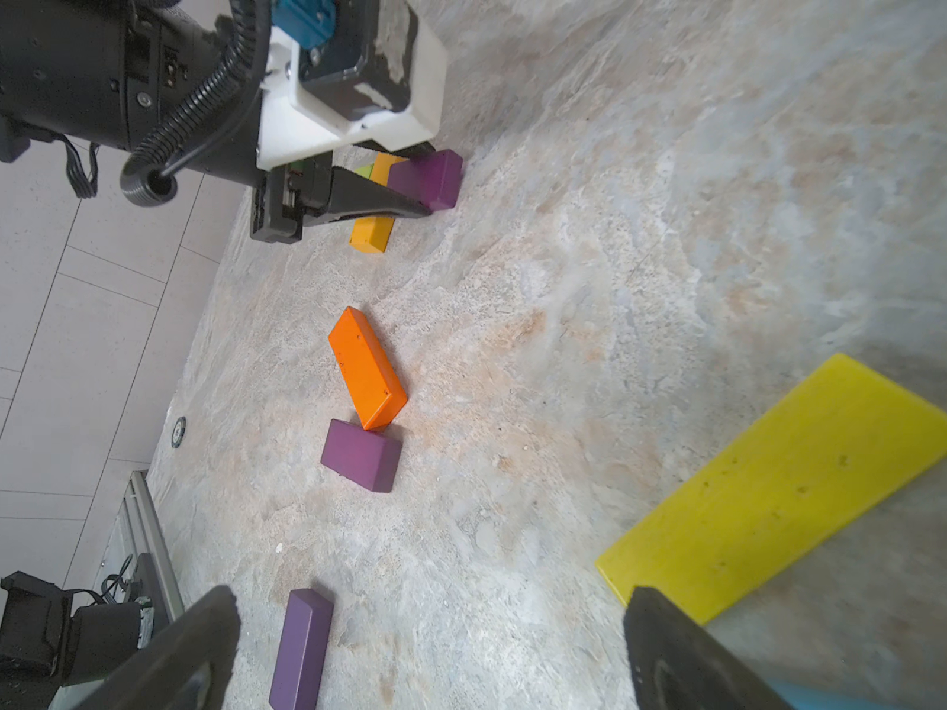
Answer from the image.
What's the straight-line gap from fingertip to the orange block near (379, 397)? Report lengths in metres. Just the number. 0.15
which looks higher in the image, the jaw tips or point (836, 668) The jaw tips.
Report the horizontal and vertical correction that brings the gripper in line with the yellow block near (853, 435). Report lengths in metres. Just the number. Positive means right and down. (0.11, -0.03)
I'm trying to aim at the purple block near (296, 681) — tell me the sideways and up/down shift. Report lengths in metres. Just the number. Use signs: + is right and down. (-0.08, 0.16)
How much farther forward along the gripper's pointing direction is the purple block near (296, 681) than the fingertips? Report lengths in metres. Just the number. 0.07
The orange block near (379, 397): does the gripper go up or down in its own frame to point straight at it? down
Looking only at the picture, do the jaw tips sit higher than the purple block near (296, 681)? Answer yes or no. Yes.
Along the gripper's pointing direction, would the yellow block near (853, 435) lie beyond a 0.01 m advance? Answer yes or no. Yes.
